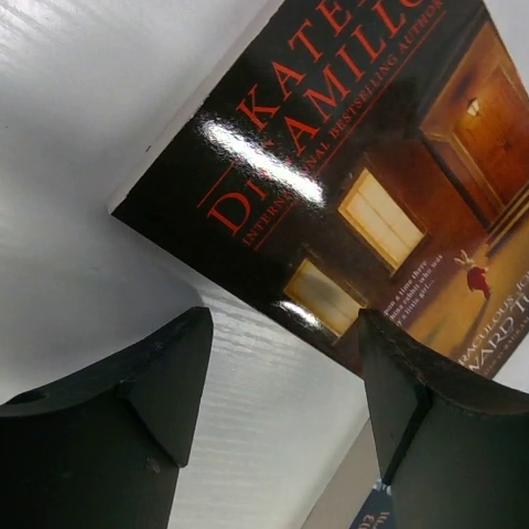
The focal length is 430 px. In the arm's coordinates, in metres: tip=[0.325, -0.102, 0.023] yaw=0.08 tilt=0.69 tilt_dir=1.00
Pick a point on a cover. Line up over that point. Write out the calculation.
Cover: pixel (368, 164)
Where the gripper would land: (282, 317)
Error right in the image ≈ 0.029 m
Error up in the image ≈ 0.051 m
Image right, in the arm's axes = (cos(yaw), sin(yaw)) = (cos(0.08), sin(0.08)) = (0.997, 0.080)
Image up, in the arm's axes = (-sin(yaw), cos(yaw)) = (-0.080, 0.997)
Move = error right · image right + error up · image up = 0.029 · (0.997, 0.080) + 0.051 · (-0.080, 0.997) = (0.025, 0.053) m
New position = tip + move = (0.325, -0.102) + (0.025, 0.053) = (0.350, -0.049) m
Distance to move = √(0.025² + 0.053²) = 0.059 m
Lined up to begin with (within 0.02 m)? 0.059 ≥ 0.02, so no
